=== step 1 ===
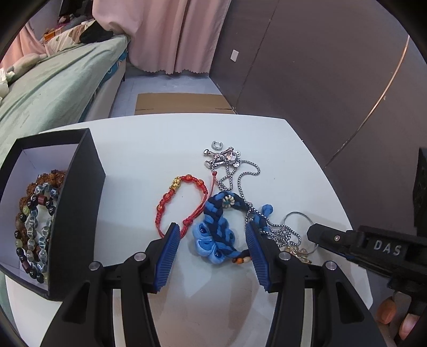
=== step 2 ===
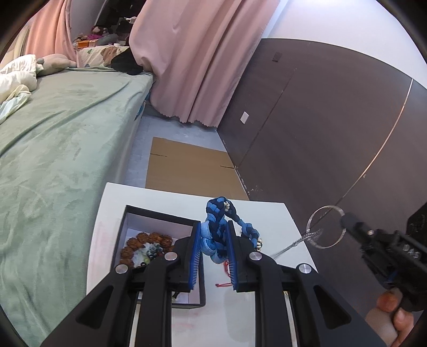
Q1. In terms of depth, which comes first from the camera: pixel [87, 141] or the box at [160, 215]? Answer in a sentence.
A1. The closer one is the box at [160, 215].

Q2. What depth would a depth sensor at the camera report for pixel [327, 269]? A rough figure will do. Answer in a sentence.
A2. Pixel [327, 269] sits about 52 centimeters away.

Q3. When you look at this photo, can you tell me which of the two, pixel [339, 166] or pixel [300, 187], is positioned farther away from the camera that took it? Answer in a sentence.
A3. Pixel [300, 187] is more distant.

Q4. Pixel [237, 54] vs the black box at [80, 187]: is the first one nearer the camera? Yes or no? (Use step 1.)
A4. no

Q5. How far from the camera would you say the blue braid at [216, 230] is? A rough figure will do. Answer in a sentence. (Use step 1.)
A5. The depth is 11 centimeters.

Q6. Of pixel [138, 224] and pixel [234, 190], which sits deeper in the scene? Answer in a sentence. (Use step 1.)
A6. Pixel [234, 190] is the farther one.

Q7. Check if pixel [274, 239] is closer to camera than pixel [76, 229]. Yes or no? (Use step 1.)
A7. no

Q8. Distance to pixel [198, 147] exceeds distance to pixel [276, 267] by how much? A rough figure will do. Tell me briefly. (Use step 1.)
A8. Just about 12 centimeters.

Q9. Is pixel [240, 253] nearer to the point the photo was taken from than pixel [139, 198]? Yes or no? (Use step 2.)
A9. yes

